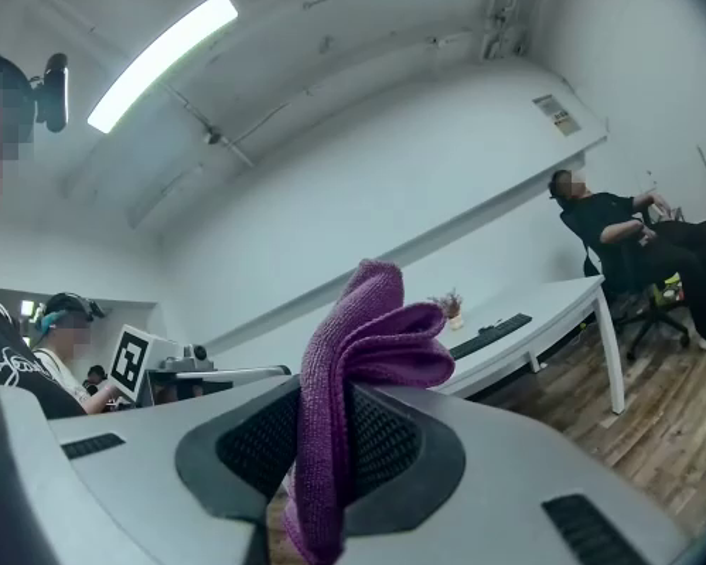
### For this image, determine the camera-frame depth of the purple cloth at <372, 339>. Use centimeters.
Approximately 10.1 cm.

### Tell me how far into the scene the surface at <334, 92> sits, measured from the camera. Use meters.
The surface at <334, 92> sits about 1.764 m away.

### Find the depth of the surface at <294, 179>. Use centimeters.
That's 199.6 cm.

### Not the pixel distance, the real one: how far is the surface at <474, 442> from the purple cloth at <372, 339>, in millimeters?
Roughly 60 mm.

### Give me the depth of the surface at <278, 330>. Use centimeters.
The surface at <278, 330> sits about 199.5 cm away.

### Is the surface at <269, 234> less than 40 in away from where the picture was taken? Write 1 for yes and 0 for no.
0

